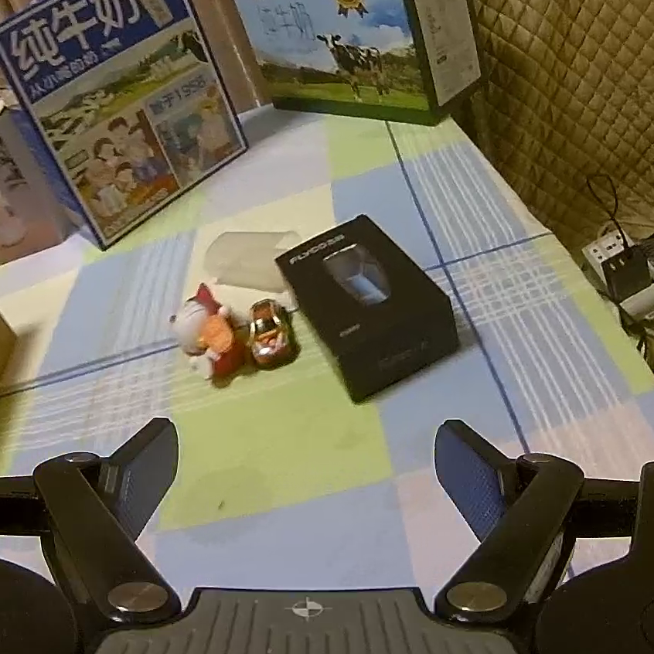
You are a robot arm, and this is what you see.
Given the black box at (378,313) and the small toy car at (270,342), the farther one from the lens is the small toy car.
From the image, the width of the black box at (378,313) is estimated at 8 cm.
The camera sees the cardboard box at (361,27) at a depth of 58 cm.
